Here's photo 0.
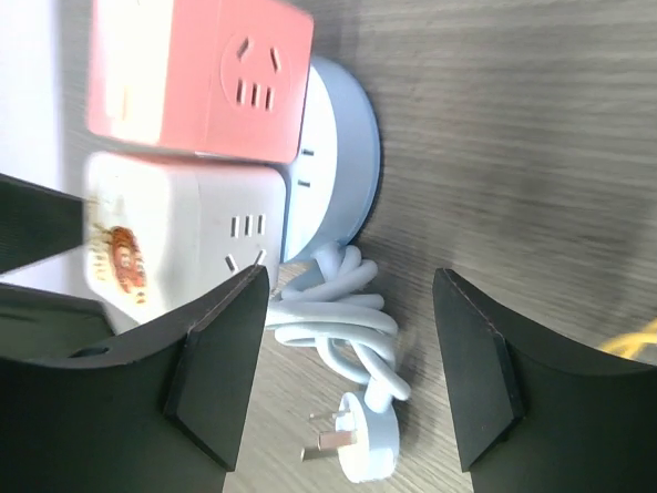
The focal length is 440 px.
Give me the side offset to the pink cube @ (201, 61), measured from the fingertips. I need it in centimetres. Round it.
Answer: left 5
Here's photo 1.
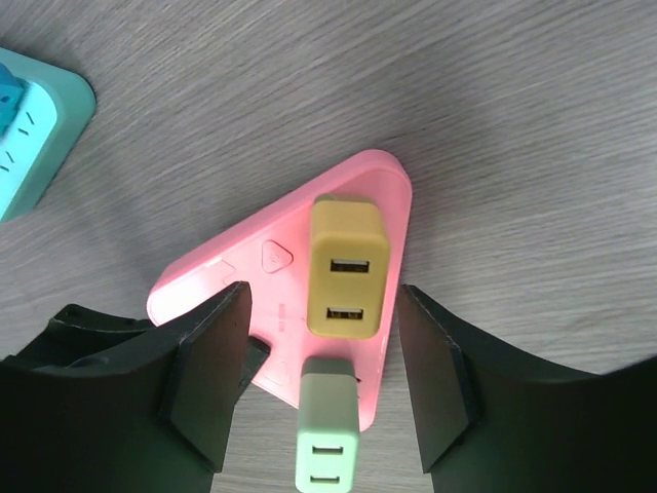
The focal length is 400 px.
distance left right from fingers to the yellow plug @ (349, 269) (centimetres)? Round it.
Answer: right 1
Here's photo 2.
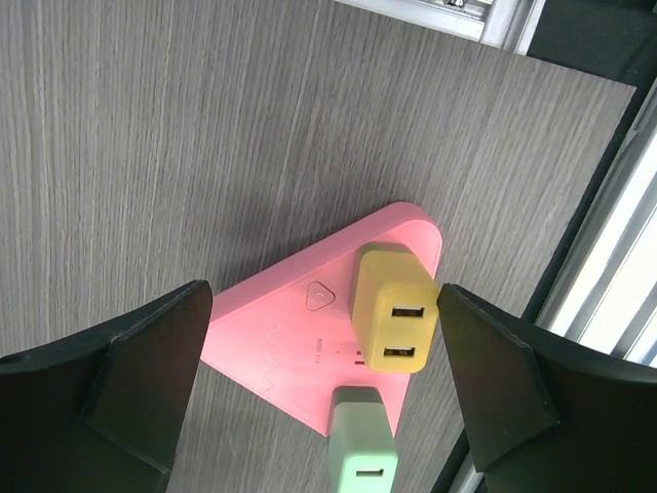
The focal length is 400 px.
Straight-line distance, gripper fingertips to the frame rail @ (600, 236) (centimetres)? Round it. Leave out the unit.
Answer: 16
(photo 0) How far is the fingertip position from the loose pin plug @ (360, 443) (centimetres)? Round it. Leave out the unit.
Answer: 8
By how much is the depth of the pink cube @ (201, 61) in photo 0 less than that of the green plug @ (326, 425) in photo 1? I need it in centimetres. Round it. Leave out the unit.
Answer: 3
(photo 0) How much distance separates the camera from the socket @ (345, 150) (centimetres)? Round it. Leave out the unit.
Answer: 17
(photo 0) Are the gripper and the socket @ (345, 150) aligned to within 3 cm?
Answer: yes
